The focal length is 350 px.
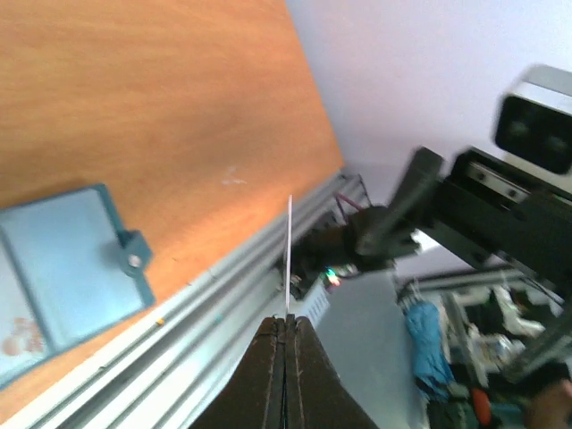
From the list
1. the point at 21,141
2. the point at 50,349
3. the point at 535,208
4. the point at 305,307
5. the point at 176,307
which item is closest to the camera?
the point at 535,208

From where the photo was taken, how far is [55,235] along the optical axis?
0.23m

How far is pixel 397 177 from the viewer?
2.492 feet

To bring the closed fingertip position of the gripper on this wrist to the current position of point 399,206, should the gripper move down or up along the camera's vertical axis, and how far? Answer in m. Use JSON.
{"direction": "up", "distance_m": 0.038}

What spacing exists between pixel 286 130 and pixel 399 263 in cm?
45.5

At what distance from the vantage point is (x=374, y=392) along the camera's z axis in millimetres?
599

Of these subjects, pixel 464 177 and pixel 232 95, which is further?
pixel 232 95

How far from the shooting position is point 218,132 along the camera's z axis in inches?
16.60

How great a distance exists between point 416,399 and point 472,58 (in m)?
0.70

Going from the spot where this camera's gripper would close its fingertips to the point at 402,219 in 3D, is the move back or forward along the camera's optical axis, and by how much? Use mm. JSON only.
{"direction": "forward", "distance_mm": 147}

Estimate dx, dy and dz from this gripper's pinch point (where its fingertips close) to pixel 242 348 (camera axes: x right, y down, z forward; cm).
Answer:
(-4.5, 11.3, 28.2)

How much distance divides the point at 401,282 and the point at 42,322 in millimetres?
764

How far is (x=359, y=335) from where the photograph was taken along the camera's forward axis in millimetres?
604

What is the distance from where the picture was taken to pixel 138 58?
0.35 meters

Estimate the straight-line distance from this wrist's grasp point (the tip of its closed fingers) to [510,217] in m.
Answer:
0.18

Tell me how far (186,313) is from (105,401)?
0.10 meters

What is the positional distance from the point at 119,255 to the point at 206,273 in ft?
0.39

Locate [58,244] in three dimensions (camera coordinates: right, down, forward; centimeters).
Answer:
(-15.1, 2.2, 23.4)

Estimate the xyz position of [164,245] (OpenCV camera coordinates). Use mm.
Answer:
(-111, 31, 325)

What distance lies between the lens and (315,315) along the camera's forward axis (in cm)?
50.2

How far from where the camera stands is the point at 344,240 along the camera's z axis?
494 mm

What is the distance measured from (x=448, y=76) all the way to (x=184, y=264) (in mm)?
590

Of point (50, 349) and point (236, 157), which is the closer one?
point (50, 349)

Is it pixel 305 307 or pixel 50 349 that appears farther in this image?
pixel 305 307

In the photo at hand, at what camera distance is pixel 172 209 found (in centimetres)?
34.2

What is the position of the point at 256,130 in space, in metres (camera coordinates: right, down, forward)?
(-0.038, -0.112, 0.486)

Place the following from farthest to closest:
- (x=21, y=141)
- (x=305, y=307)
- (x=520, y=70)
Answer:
(x=520, y=70) → (x=305, y=307) → (x=21, y=141)
